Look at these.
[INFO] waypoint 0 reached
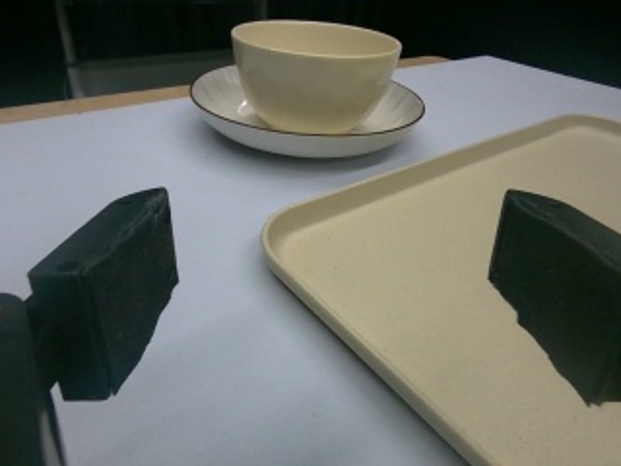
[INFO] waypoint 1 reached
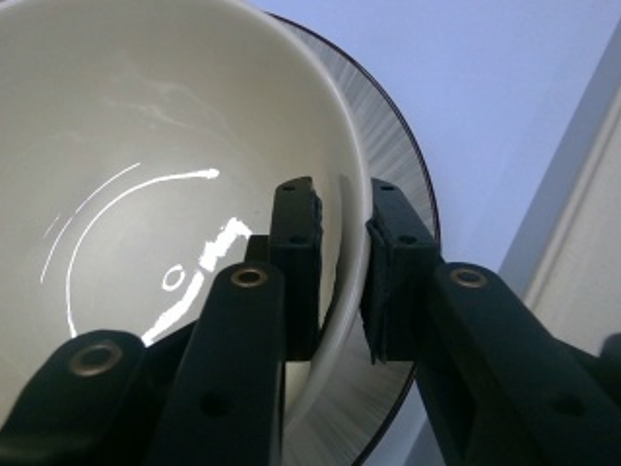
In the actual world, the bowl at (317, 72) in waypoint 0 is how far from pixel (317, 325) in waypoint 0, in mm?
162
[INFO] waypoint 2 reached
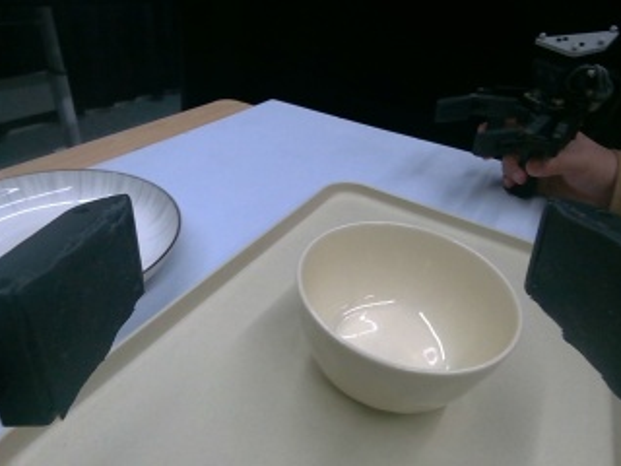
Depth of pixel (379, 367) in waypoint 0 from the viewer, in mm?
147
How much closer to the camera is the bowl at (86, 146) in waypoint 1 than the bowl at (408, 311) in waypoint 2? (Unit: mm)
144
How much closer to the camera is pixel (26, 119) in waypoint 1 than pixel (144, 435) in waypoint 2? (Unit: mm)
82
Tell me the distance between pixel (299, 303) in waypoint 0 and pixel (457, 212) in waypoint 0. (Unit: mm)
125
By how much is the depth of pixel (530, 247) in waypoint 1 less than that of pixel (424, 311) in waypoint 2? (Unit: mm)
135
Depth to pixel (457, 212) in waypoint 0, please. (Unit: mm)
255
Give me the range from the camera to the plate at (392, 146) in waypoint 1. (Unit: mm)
136
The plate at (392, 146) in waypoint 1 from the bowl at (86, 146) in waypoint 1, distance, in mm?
105
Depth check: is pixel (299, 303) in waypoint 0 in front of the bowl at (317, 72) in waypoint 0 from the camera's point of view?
Yep
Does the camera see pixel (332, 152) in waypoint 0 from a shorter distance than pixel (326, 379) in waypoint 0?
Nope
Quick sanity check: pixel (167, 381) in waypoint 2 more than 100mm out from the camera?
Yep
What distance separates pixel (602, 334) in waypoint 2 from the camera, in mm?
75
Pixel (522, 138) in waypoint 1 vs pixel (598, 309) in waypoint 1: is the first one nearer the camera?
Nope
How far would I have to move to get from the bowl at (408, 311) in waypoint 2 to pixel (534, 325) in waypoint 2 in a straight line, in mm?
96
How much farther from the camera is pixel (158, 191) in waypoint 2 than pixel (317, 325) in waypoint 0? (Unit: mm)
181
